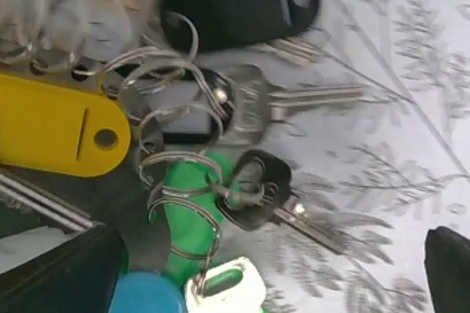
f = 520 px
Does 2cm of forward motion overshoot the yellow-tagged key, in terms of where the gripper's fingertips end up? (Y/N)
Y

If the goal is to move the gripper toward the yellow-tagged key, is the correct sideways direction left or right?
Left

